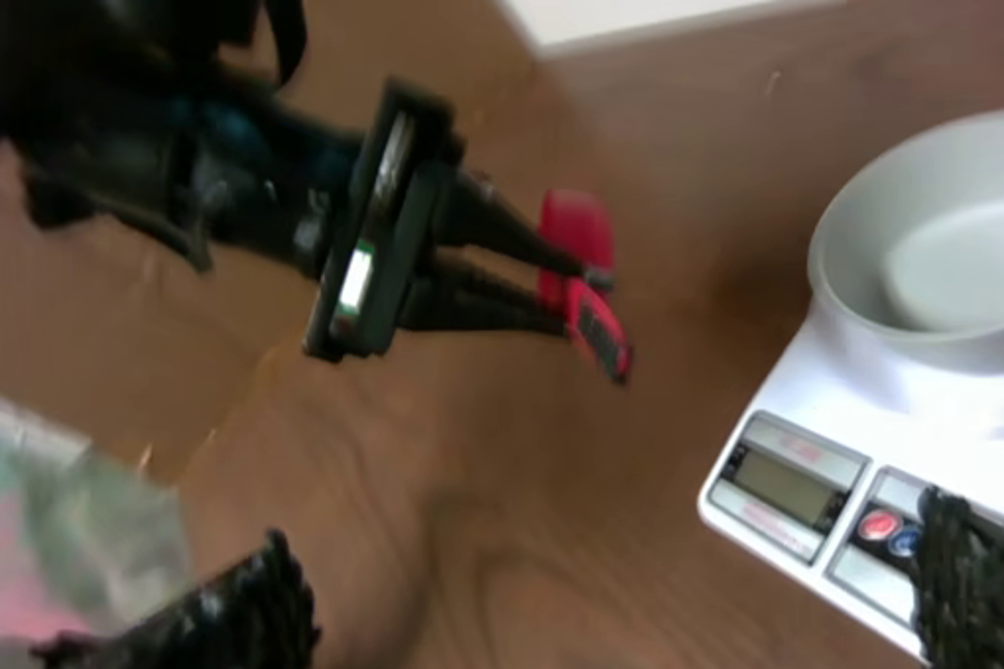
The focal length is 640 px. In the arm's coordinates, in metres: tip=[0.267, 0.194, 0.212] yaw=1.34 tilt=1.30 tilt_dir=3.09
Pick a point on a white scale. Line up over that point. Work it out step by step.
White scale: at (867, 425)
Going straight down, the gripper lands: below the picture
Error right in the picture ≈ 0.033 m
Error up in the picture ≈ 0.145 m
Picture right, in the arm's axes = (cos(yaw), sin(yaw)) = (cos(1.34), sin(1.34)) = (0.229, 0.973)
Picture up, in the arm's axes = (-sin(yaw), cos(yaw)) = (-0.973, 0.229)
Move = error right × picture right + error up × picture up = 0.033 × (0.229, 0.973) + 0.145 × (-0.973, 0.229) = (-0.134, 0.065) m
Goal = tip + move = (0.267, 0.194) + (-0.134, 0.065) = (0.133, 0.259) m
Distance to move = √((-0.134)² + 0.065²) = 0.149 m
Lined up already (within 0.02 m)? 0.149 ≥ 0.02, so no
